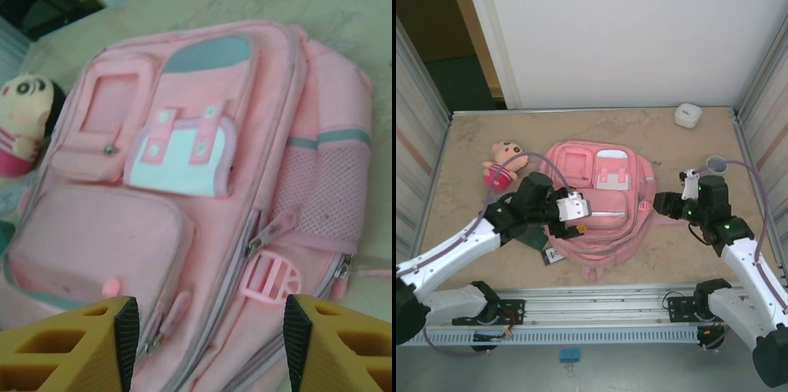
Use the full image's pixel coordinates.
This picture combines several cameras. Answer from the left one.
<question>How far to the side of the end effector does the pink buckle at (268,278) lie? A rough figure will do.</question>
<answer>My estimate is 0.04 metres to the right.</answer>
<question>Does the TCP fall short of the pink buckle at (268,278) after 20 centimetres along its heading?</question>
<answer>no</answer>
